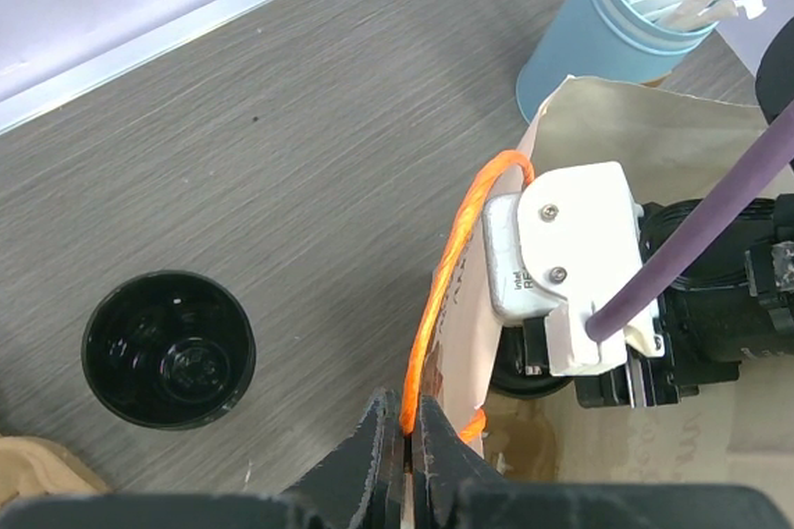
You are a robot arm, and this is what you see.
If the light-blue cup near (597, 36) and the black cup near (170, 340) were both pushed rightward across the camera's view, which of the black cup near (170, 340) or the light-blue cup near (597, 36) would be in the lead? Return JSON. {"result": "the light-blue cup"}
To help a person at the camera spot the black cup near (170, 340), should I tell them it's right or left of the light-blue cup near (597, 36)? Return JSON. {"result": "left"}
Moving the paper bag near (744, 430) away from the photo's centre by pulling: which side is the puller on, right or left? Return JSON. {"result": "right"}
